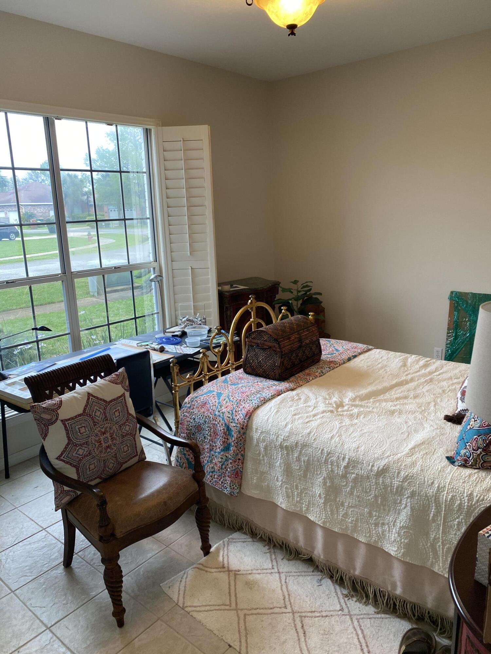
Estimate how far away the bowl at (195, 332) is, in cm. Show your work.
Edge pixels: (184, 330), (208, 330)
True size ≈ 16.2 cm
Size in pixels = 208 − 184 = 24 px
Focal length ≈ 490 px
Depth = focal length × true size ÷ size in pixels = 490 × 16.2 ÷ 24 = 330.8 cm
